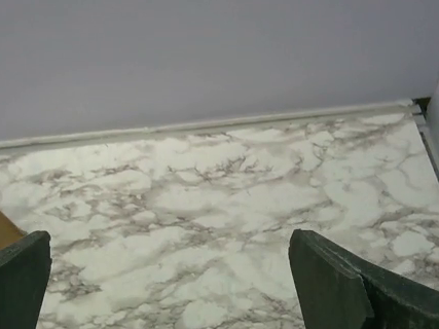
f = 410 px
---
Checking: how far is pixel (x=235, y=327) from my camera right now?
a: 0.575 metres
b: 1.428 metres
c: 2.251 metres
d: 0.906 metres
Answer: a: 0.575 metres
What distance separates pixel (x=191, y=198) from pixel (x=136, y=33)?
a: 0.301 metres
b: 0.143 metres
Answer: a: 0.301 metres
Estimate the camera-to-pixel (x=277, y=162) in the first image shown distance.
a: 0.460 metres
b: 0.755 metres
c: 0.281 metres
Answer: b: 0.755 metres
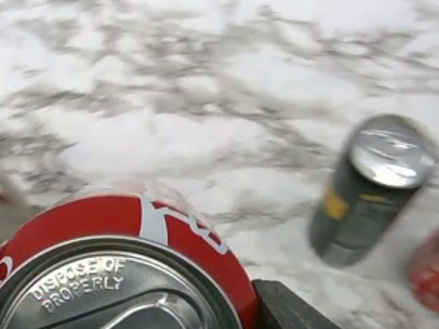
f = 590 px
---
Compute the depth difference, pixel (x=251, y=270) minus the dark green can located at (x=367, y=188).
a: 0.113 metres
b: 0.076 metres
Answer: a: 0.113 metres
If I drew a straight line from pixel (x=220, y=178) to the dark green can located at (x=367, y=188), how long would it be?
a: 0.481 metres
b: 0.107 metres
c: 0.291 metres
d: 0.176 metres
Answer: d: 0.176 metres
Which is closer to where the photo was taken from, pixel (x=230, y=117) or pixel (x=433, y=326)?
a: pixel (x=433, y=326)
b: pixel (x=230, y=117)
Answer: a: pixel (x=433, y=326)
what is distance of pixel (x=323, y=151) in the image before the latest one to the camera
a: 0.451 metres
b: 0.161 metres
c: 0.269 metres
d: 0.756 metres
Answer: d: 0.756 metres
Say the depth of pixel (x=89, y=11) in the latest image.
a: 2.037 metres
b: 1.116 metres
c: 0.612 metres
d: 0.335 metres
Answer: c: 0.612 metres
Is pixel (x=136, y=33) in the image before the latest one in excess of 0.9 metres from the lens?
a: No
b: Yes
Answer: a: No
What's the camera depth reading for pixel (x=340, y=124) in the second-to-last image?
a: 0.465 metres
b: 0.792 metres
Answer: b: 0.792 metres
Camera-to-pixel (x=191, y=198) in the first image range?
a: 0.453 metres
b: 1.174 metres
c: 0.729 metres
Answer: c: 0.729 metres
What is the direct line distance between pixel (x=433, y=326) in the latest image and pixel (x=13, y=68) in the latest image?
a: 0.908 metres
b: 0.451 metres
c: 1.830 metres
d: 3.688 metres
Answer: b: 0.451 metres
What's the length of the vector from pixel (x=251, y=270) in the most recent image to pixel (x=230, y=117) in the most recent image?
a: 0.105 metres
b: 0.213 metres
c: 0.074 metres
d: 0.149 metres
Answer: d: 0.149 metres
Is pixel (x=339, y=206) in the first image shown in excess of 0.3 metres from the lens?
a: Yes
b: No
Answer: a: Yes
